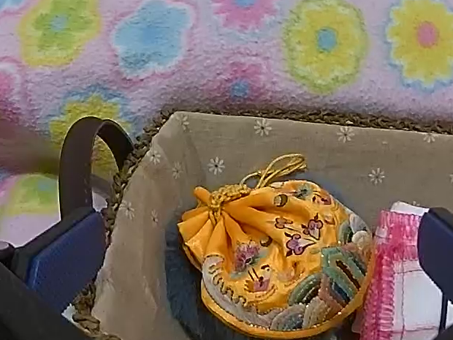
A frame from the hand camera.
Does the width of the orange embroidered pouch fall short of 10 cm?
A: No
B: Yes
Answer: B
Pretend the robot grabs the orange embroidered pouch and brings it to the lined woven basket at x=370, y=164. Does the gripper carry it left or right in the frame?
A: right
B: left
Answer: A
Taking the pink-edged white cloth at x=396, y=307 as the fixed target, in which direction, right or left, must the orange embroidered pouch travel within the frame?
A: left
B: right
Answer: B
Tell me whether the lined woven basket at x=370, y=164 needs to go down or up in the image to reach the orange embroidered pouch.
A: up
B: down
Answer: B
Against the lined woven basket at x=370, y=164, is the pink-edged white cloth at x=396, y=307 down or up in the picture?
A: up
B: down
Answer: B
